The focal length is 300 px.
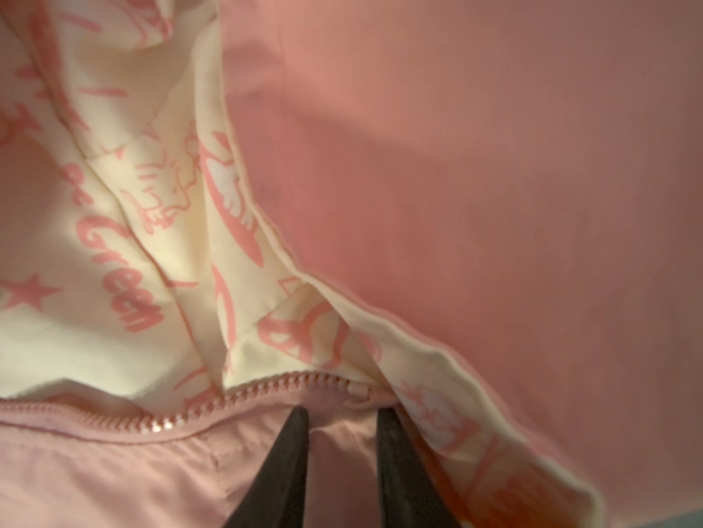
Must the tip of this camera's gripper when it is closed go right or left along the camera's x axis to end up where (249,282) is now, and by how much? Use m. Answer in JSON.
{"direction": "left", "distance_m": 0.024}

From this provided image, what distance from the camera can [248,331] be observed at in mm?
83

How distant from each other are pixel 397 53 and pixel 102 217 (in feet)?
0.303

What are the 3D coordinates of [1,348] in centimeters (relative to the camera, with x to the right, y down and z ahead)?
(-10.5, 2.3, 8.5)

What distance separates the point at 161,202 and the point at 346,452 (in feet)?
0.277

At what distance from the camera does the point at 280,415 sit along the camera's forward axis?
0.286ft

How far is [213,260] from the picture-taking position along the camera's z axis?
8.2 centimetres

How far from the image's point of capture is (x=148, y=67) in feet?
0.239

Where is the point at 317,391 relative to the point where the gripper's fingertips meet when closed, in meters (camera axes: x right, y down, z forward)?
(-0.005, -0.014, -0.012)

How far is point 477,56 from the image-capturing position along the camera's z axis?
0.224ft

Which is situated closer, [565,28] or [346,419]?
[565,28]

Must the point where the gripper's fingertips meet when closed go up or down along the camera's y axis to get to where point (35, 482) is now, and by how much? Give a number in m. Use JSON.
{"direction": "down", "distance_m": 0.023}

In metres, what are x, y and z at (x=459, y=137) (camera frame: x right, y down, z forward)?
(0.027, -0.030, 0.074)

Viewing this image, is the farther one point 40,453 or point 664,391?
point 40,453

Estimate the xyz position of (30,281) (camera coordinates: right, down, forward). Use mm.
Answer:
(-93, 5, 82)

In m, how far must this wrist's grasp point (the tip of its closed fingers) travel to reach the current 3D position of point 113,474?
0.076

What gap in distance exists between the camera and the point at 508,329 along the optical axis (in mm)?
81

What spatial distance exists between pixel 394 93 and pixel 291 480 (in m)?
0.092

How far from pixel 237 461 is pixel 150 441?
0.096 ft

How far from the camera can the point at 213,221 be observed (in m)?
0.079

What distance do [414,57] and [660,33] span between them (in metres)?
0.048

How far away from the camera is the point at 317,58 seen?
2.97 inches

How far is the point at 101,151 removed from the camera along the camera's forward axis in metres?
0.075

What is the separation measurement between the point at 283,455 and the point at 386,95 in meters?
0.089
